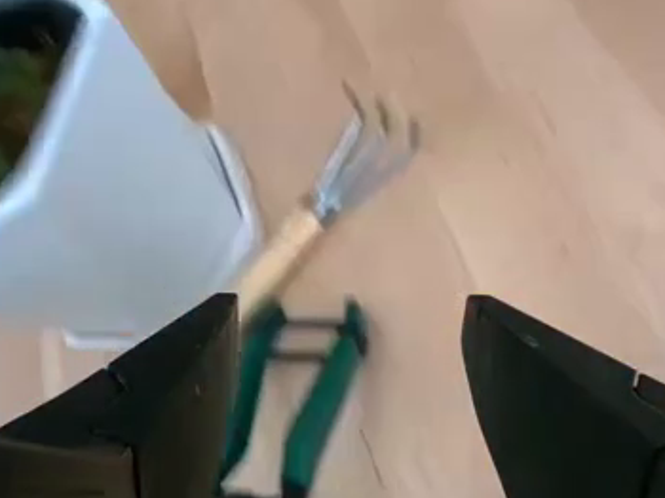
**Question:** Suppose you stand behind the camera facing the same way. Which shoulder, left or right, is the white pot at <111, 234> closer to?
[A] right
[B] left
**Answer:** [B] left

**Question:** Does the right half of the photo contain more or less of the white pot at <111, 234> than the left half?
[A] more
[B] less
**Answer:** [B] less

